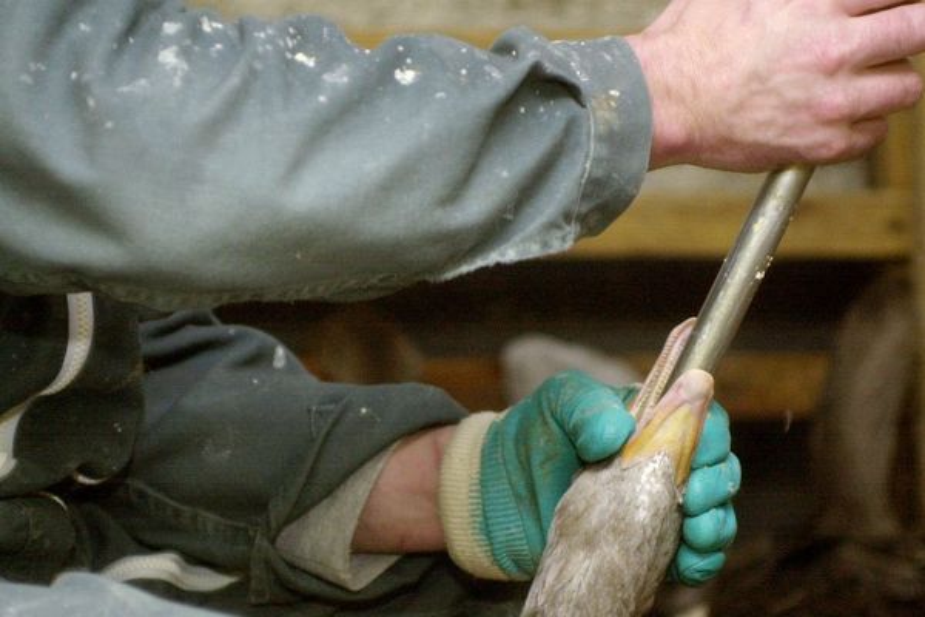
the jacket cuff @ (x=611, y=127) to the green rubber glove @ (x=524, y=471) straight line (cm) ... 27
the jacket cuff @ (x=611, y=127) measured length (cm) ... 10
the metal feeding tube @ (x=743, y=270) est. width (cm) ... 2
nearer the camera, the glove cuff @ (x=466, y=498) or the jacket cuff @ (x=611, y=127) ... jacket cuff
